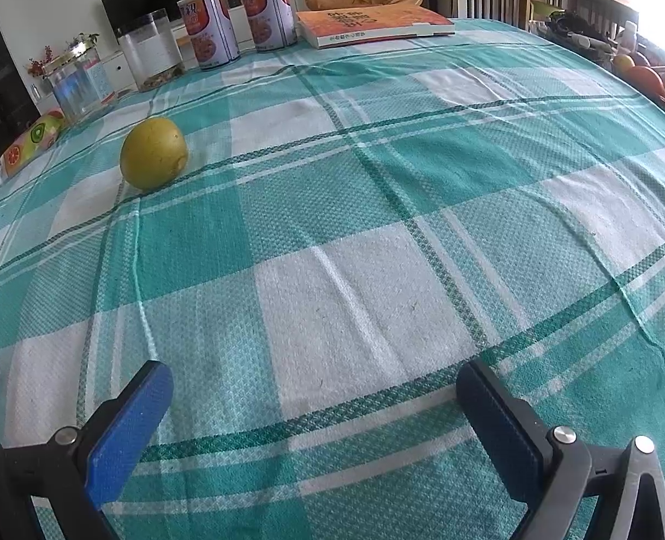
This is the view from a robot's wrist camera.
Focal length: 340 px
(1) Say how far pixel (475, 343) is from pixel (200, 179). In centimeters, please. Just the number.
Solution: 19.1
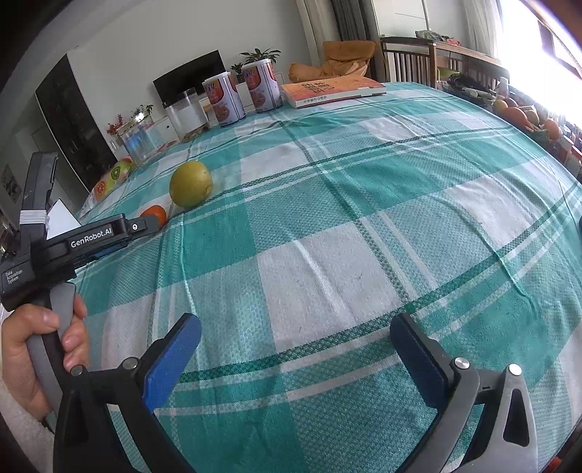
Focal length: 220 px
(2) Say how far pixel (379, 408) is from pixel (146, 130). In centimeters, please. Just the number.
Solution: 57.6
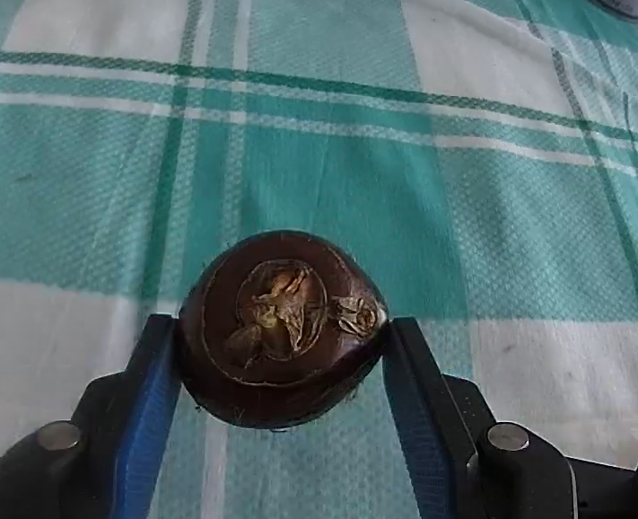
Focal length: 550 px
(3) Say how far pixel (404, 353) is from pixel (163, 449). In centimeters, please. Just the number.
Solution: 4.8
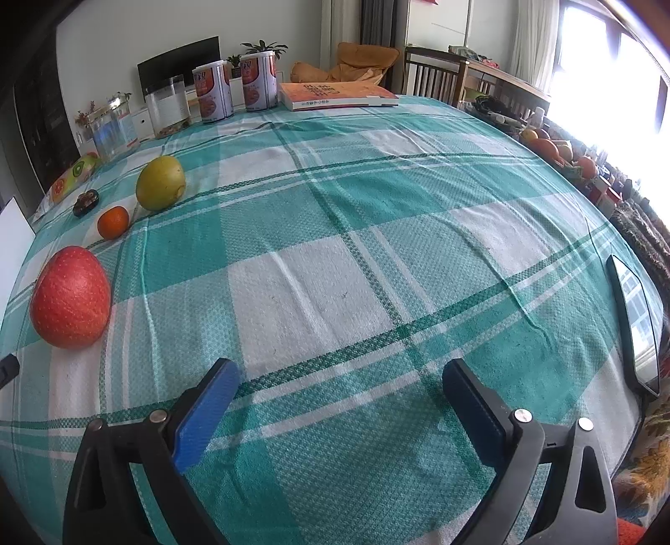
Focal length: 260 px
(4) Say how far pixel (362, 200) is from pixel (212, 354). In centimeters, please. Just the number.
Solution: 15.3
